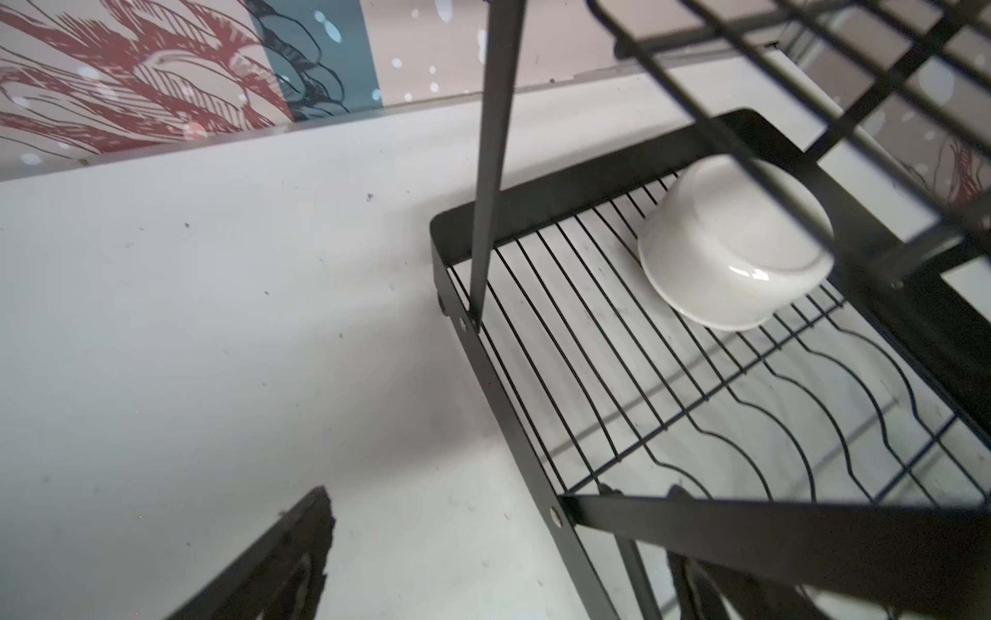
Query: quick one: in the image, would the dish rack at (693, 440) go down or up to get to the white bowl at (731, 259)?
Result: Up.
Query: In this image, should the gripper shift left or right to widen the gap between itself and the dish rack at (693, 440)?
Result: Left.
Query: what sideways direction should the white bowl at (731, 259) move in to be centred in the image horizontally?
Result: Left.
